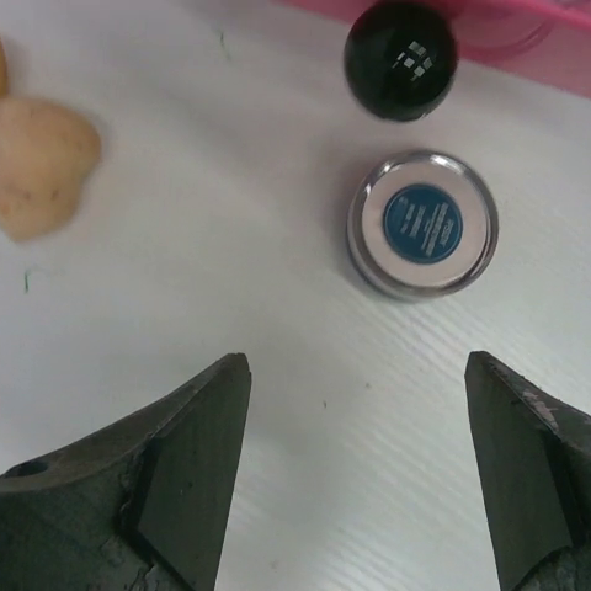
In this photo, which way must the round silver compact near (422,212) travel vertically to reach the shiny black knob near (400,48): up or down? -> up
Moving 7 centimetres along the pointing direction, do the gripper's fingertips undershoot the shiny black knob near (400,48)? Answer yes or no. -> no
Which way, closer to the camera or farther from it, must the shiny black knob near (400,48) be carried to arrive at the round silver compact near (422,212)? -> farther
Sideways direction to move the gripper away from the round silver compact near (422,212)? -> left
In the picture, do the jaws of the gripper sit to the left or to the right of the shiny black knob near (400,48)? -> left
